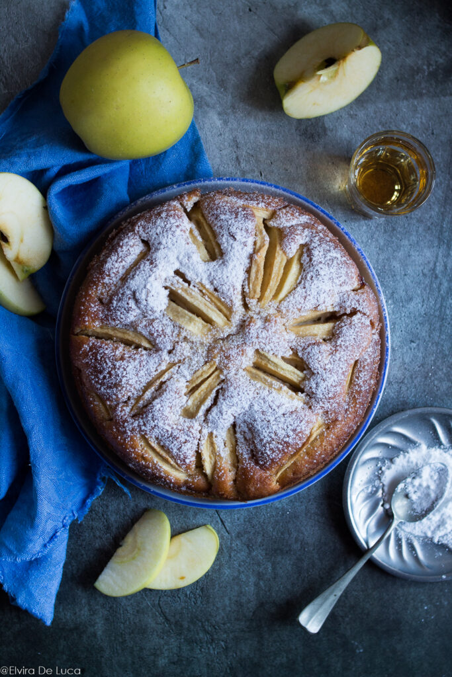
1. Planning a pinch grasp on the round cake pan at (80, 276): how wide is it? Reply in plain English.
The round cake pan at (80, 276): about 21 cm.
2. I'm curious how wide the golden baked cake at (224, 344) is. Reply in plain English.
Something like 18 cm.
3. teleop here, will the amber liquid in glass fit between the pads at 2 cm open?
nope
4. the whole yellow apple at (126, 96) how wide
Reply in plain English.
Probably around 7 cm.
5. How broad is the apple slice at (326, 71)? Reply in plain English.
5 cm, roughly.
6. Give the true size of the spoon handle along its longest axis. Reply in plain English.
Probably 9 cm.
